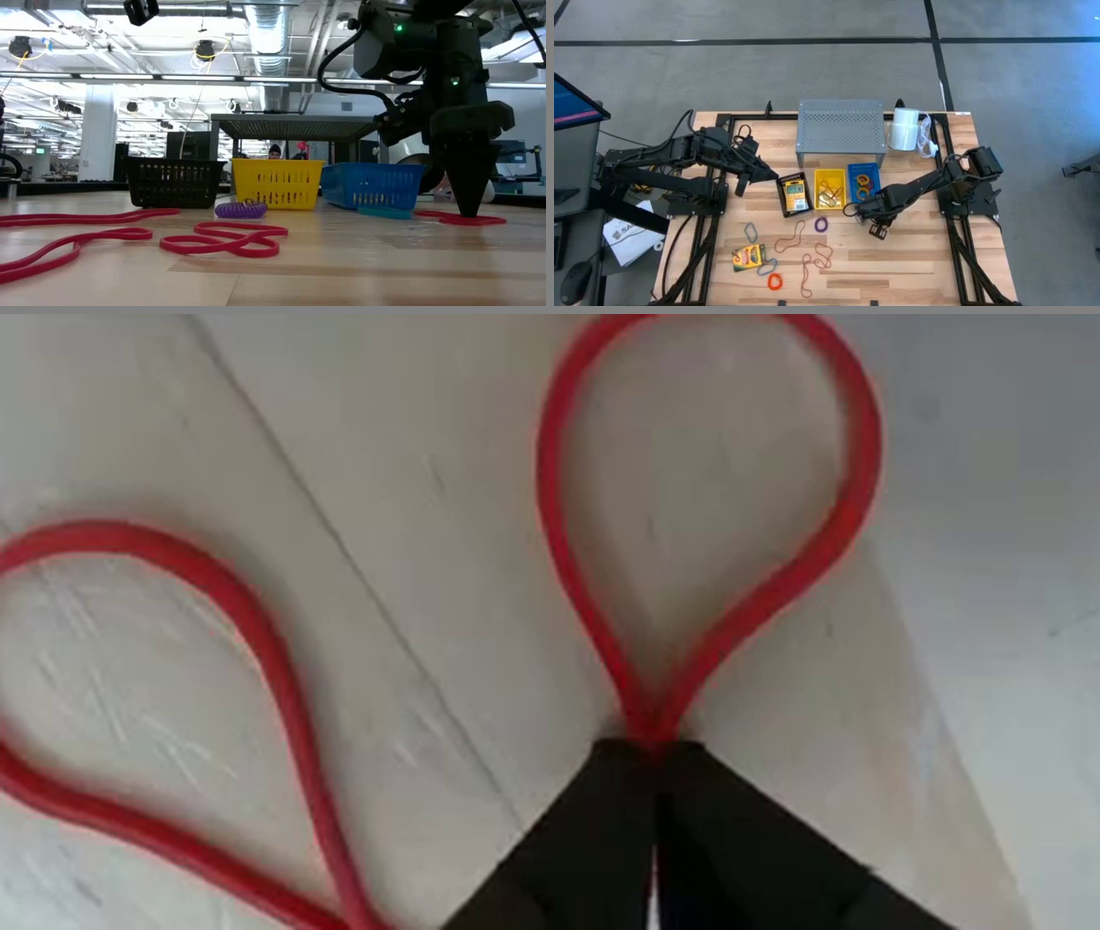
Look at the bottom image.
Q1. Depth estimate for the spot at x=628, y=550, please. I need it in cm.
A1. About 8.7 centimetres from the camera.

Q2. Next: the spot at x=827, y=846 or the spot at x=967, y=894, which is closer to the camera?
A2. The spot at x=827, y=846 is closer to the camera.

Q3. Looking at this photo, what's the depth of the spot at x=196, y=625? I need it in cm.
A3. The camera is 9.0 centimetres from the spot at x=196, y=625.

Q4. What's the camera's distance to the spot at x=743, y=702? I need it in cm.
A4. It's about 9.4 centimetres away.

